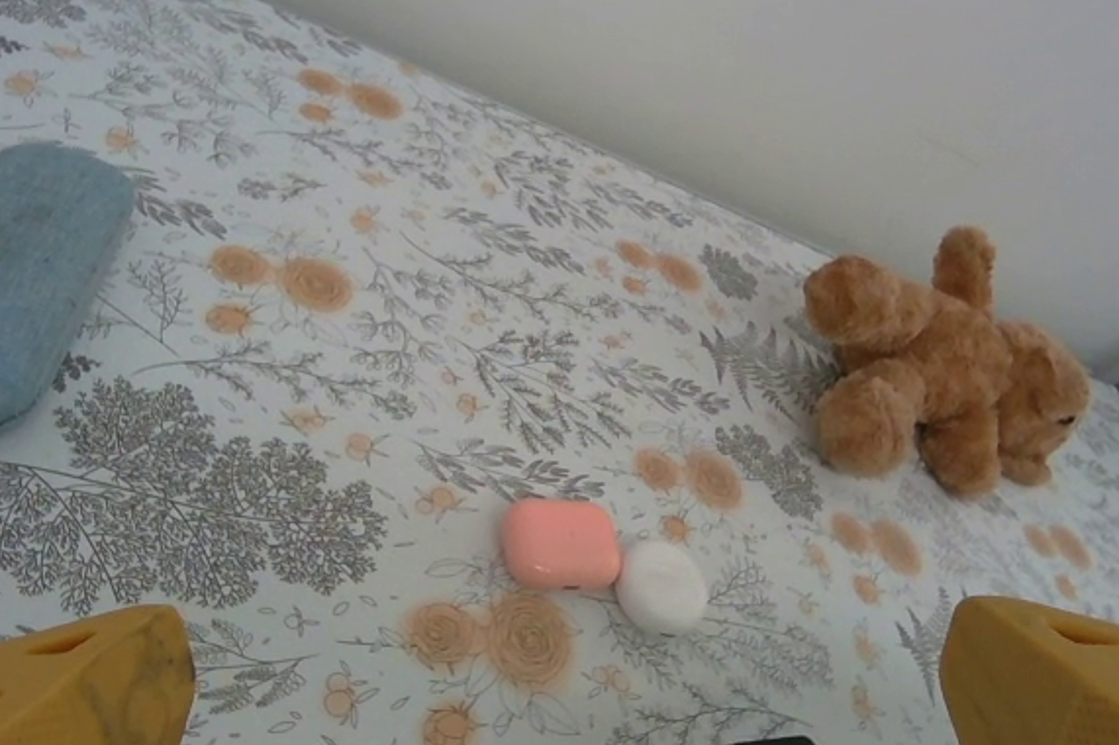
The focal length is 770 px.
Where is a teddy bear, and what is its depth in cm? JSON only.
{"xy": [931, 375], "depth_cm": 57.0}
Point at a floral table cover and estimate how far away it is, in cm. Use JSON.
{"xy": [326, 140], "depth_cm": 51.6}
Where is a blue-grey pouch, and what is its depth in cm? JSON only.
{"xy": [10, 275], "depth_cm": 31.0}
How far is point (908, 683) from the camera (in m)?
0.441
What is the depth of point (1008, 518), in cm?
60.3
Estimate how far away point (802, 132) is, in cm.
72.9
